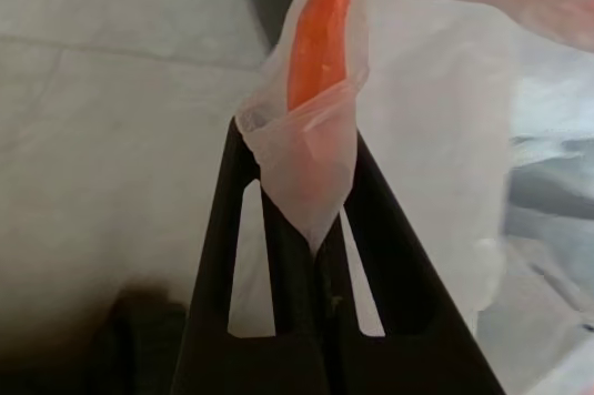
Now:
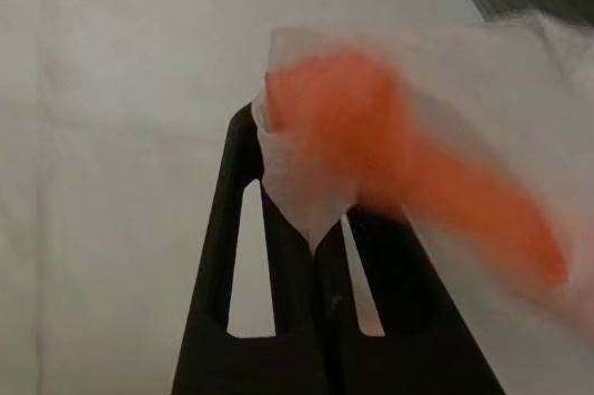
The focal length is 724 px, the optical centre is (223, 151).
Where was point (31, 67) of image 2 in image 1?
out of view
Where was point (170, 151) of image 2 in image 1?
out of view
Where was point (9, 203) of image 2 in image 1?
out of view
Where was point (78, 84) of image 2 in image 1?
out of view
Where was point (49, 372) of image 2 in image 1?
out of view
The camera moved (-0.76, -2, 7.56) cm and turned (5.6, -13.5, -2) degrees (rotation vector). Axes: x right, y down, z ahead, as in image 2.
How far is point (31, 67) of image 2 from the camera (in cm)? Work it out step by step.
In image 1: out of view, so can't triangulate
Depth by eye ≈ 38.8 cm
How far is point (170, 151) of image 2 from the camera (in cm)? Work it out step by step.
In image 1: out of view, so can't triangulate
Depth by eye ≈ 41.0 cm
